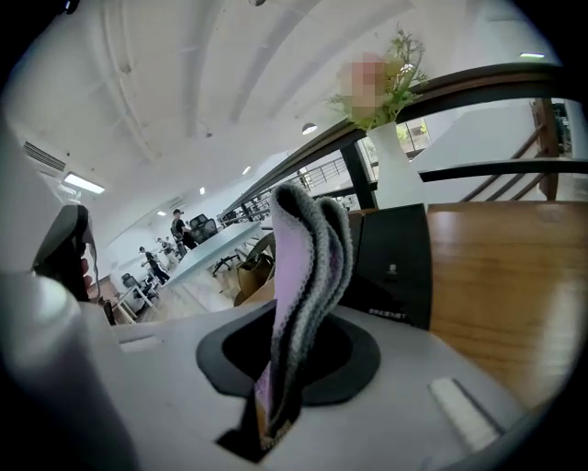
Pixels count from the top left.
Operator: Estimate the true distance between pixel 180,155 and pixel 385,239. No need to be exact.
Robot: About 5.6 metres
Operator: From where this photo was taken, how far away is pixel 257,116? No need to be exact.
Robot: About 4.2 metres
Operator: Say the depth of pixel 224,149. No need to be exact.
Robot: About 4.6 metres
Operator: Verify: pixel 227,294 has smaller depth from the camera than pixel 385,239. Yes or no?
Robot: No
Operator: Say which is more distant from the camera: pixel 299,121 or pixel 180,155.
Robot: Pixel 299,121
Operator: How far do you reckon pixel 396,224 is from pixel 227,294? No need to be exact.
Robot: About 2.2 metres
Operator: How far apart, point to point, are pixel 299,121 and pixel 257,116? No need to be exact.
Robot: About 1.9 metres
